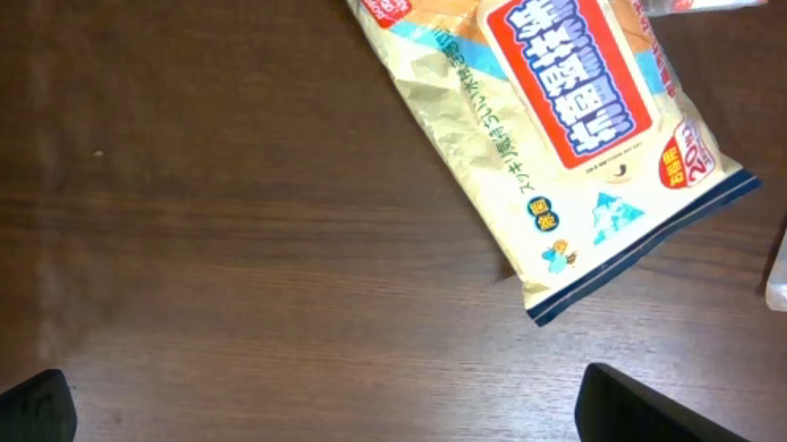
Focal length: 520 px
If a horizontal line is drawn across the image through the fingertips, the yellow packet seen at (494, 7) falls above it.
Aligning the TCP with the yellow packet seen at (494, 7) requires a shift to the right.
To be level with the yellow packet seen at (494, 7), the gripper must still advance 7.0 inches.
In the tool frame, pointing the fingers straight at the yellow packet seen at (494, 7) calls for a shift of 3.0 inches right and 2.1 inches up.
